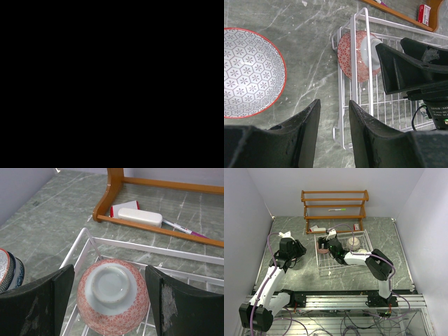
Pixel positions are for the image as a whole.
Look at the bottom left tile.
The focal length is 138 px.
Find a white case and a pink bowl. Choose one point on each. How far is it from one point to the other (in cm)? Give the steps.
White case: at (140, 217), depth ≈ 31.4 cm
Pink bowl: at (112, 306), depth ≈ 16.5 cm
Difference in the image plane ≈ 15.7 cm
Depth difference = 31.4 - 16.5 = 14.9 cm
Straight-line distance = √(difference in the image plane² + depth difference²) = √(15.7² + 14.9²) = 21.6 cm
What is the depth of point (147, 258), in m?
0.300
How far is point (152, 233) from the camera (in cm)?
33.2
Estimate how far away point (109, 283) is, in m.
0.175
